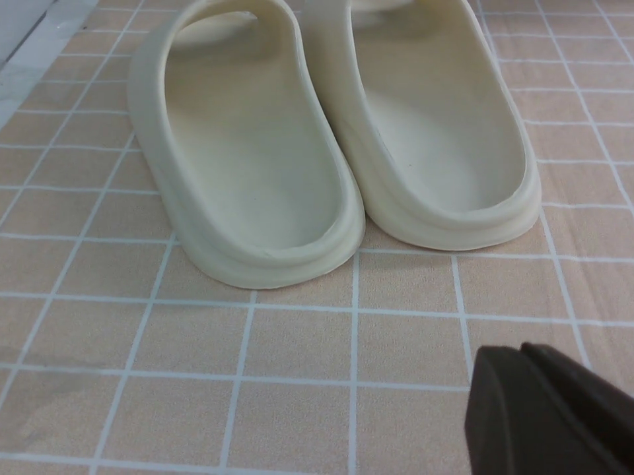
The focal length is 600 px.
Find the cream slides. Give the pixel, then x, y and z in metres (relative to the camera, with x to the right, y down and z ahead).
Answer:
(339,128), at (0.013, -0.060, 0.333)

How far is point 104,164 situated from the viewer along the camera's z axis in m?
0.367

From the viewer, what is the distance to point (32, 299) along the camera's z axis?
289 millimetres

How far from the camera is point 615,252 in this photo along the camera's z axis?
30.4cm

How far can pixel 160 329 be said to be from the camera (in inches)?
10.76

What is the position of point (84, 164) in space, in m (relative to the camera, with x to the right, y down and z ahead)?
(-0.145, -0.046, 0.367)

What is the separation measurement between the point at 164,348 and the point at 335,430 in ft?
0.282

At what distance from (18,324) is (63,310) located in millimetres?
21

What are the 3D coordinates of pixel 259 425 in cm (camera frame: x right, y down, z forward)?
(-2.3, 7.5, 23.8)

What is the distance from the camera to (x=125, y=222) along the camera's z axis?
327mm

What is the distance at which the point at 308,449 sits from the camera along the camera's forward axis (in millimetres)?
230

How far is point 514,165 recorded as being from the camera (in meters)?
0.311

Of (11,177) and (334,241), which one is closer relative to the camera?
(334,241)

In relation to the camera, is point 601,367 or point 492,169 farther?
point 492,169

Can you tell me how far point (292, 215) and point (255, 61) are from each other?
120 mm

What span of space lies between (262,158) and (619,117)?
0.231 meters

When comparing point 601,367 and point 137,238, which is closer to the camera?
point 601,367

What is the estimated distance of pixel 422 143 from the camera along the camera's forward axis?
34.5cm
